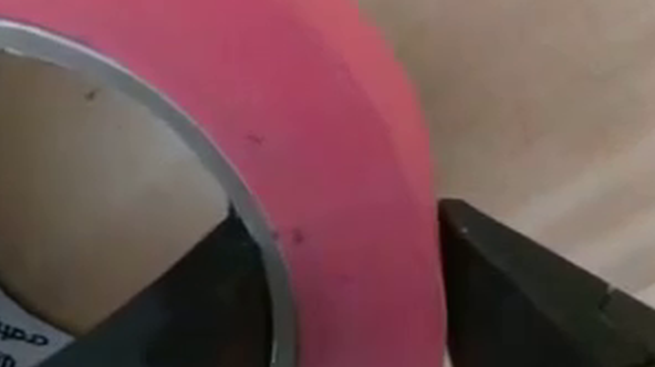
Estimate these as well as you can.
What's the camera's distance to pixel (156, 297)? It's roughly 7.3 centimeters from the lens.
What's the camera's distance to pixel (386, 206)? It's roughly 7.8 centimeters from the lens.
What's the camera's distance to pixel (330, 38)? It's roughly 7.2 centimeters from the lens.
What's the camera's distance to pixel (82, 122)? It's roughly 14.2 centimeters from the lens.
